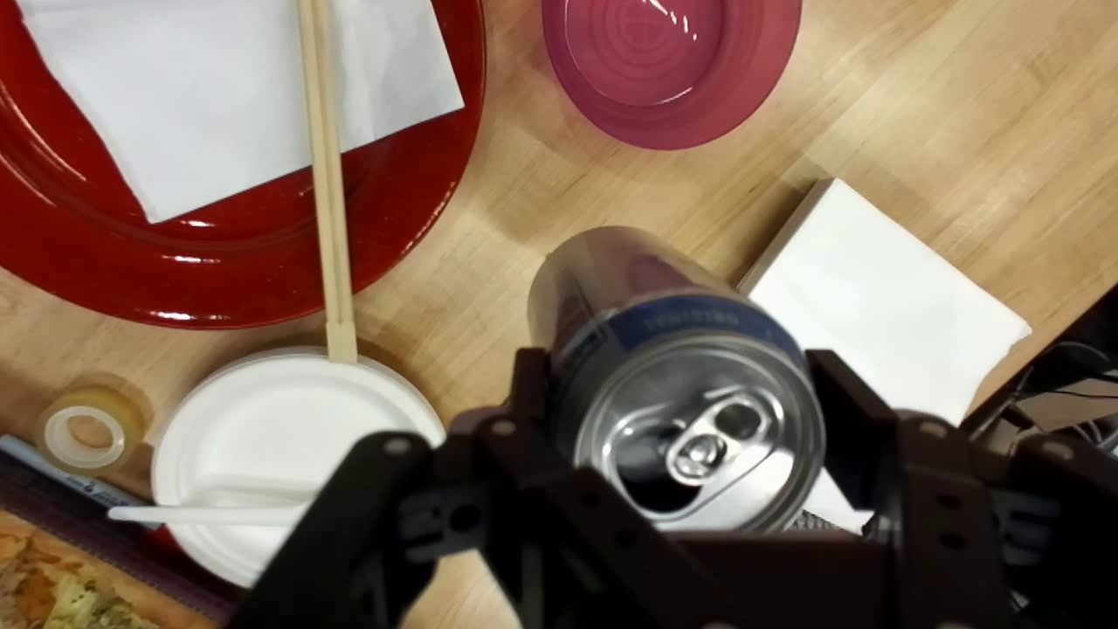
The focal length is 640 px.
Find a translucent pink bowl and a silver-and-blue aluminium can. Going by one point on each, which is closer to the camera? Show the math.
Translucent pink bowl: pixel (669, 64), depth ≈ 32.8 cm
Silver-and-blue aluminium can: pixel (681, 404), depth ≈ 13.8 cm
Compare the depths: 13.8 < 32.8
Closer to the camera: silver-and-blue aluminium can
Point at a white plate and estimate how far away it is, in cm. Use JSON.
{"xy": [269, 422], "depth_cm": 34.1}
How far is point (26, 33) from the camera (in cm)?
27.4
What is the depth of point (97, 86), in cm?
28.3
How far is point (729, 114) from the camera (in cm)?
30.7
